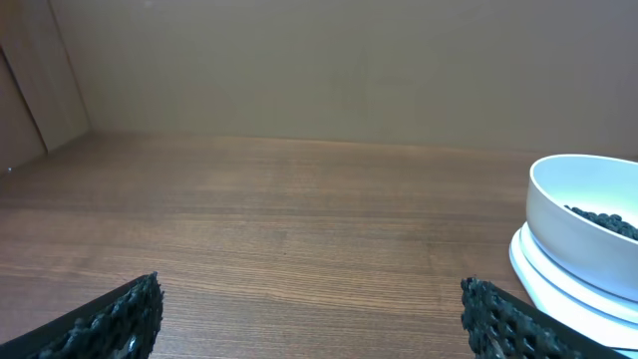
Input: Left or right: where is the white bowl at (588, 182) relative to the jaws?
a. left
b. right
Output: b
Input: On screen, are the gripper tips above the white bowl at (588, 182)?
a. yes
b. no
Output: b
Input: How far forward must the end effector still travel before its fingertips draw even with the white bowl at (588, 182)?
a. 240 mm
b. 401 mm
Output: a
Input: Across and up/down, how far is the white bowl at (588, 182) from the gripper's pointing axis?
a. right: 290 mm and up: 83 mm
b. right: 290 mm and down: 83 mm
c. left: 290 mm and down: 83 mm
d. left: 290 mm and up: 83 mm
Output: b
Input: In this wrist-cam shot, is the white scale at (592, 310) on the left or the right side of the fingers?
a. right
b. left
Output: a
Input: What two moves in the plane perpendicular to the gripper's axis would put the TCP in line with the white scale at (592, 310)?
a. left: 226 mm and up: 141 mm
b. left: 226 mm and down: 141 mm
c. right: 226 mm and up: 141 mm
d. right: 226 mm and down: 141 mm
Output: d
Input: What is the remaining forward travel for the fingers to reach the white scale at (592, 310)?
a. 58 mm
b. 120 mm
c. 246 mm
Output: b
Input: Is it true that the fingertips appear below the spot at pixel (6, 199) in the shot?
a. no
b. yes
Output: b
